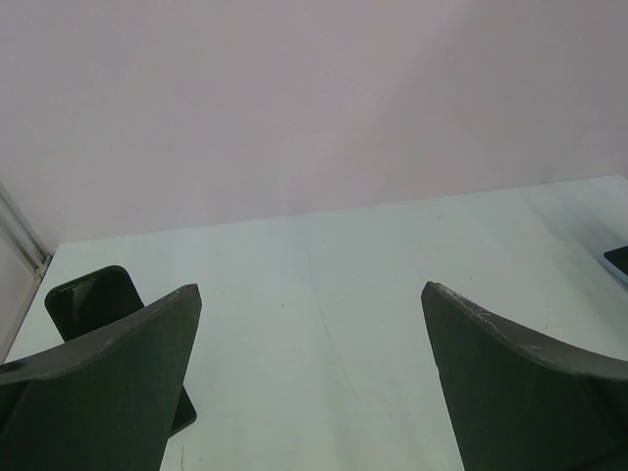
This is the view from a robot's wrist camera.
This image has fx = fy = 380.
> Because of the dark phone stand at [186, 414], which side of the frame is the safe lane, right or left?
right
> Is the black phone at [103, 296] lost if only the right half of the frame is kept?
yes
